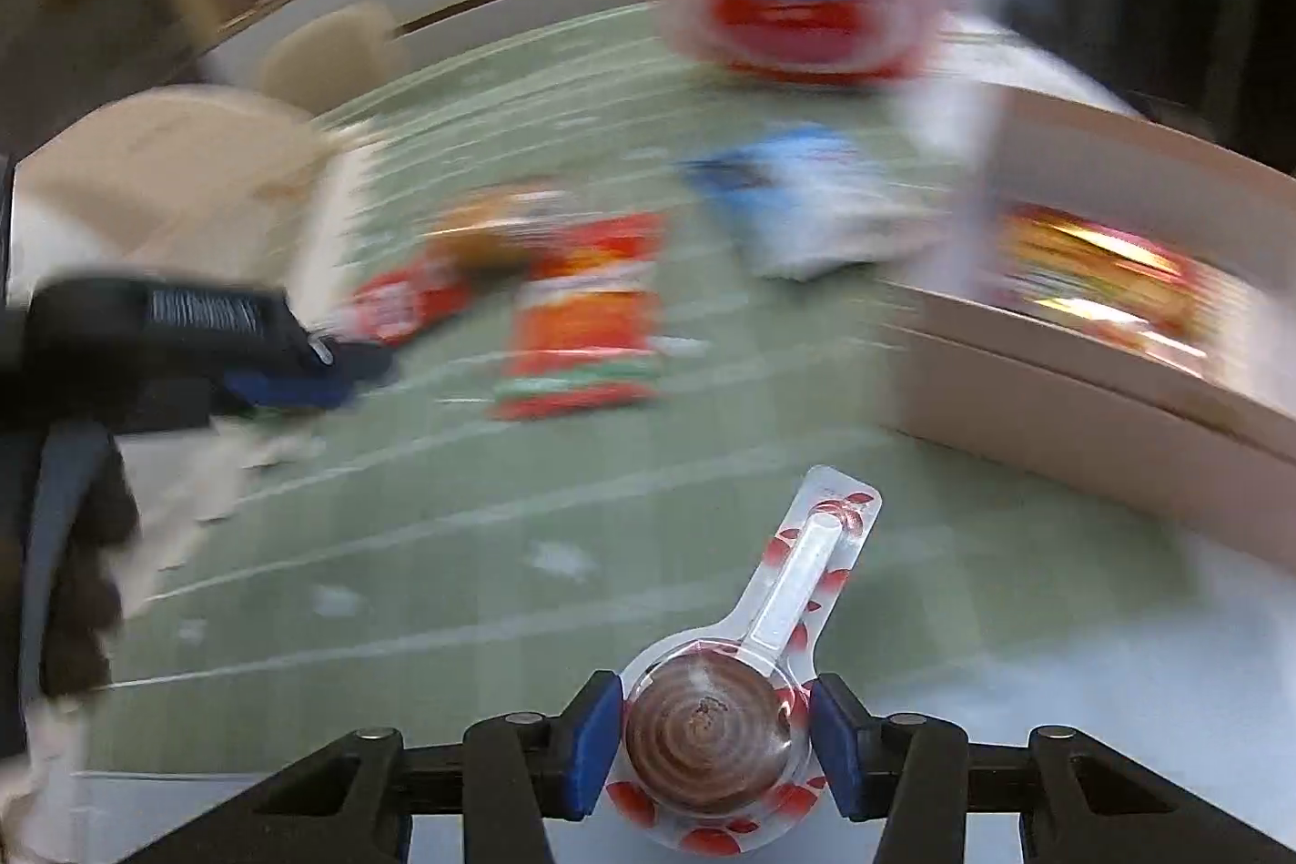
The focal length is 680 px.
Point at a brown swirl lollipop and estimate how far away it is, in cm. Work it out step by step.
Position in the image: (706, 731)
Endpoints: (673, 657), (742, 807)
Span in the image = √((742 - 673)² + (807 - 657)²) = 165 px
Real span ≈ 3.3 cm
Distance from the camera = focal length × real span / span in the image = 680 × 3.3 / 165 = 13.6 cm
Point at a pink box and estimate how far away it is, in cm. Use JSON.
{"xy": [1283, 464], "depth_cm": 15.6}
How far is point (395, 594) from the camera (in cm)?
24.2
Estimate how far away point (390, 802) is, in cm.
7.1
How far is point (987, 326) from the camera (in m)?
0.185
